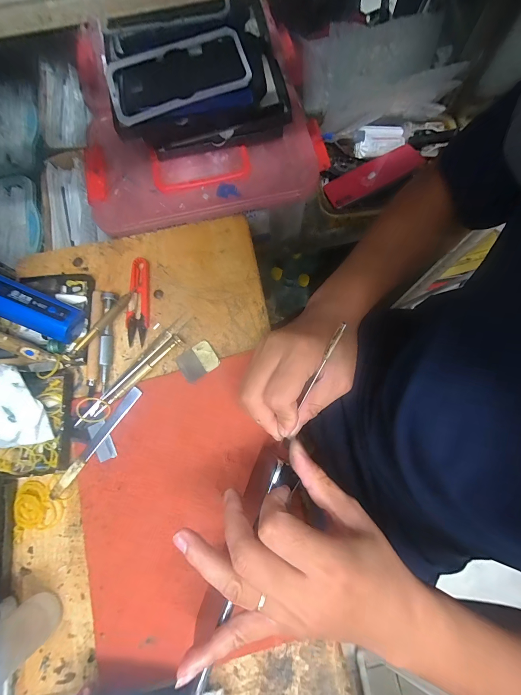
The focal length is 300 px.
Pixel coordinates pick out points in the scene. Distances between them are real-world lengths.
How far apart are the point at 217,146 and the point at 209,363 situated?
11.95 inches

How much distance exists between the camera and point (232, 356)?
0.323 meters

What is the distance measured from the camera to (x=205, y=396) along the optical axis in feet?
1.028

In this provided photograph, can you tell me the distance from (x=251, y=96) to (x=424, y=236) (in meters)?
0.264

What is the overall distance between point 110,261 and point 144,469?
23.7cm

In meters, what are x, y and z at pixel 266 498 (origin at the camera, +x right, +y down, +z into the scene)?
(0.004, 0.104, 0.209)

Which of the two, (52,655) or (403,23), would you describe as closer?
(52,655)

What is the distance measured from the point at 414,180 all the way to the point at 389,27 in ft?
1.059

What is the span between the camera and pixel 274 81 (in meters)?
0.392

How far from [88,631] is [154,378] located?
229mm

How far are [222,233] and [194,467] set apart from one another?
0.858 feet

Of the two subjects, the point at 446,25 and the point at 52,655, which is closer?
the point at 52,655

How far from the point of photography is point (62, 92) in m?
0.519

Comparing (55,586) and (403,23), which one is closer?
(55,586)

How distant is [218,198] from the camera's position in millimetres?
414

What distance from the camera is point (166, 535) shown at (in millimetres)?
282

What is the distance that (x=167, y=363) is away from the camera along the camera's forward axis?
1.067 feet

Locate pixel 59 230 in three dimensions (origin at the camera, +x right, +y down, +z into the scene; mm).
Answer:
(-308, -179, 463)

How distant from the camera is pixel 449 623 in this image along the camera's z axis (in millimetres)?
211

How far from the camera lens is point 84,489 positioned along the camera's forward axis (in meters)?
0.294

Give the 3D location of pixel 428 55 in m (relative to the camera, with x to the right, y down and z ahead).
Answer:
(0.281, -0.487, 0.503)
